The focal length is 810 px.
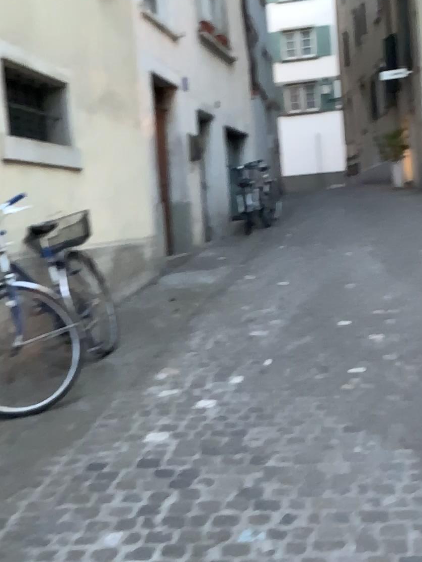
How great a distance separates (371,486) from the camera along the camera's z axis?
2970 millimetres

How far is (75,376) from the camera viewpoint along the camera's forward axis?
4509 millimetres

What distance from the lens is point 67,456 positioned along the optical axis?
3.49 m

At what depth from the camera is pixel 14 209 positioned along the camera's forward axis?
14.9 feet

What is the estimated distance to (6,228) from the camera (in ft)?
14.6

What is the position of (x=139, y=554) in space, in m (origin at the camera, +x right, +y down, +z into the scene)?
(-0.23, 0.87, 2.64)

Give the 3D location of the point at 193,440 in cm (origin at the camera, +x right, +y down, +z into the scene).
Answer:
(-8, 69, 355)

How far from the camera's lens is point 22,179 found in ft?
16.3

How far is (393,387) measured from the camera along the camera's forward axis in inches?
159

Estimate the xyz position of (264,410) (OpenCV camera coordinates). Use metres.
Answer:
(0.25, 0.61, 3.86)

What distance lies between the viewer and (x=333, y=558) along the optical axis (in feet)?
8.24

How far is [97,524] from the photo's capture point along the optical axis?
9.44ft
